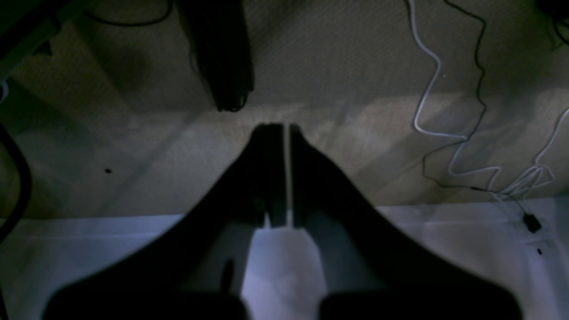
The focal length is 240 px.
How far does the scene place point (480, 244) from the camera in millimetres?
1126

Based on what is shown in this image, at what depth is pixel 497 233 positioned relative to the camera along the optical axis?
1.148 meters

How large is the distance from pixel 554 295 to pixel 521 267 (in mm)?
162

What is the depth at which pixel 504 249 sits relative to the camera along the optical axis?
111.7 cm

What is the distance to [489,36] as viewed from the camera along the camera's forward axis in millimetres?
574

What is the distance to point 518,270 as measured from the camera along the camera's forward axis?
3.555 ft

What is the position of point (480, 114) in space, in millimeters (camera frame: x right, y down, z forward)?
(611, -144, 757)

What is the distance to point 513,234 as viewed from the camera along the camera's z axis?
1144 mm

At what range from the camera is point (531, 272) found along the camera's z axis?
1079mm

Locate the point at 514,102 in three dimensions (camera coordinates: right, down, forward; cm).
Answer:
(69.4, -17.4, 72.9)

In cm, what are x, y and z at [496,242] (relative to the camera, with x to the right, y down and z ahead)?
(99.3, 38.5, 113.0)

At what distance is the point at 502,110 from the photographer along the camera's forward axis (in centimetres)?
74.9

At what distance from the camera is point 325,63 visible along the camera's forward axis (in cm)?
60.8
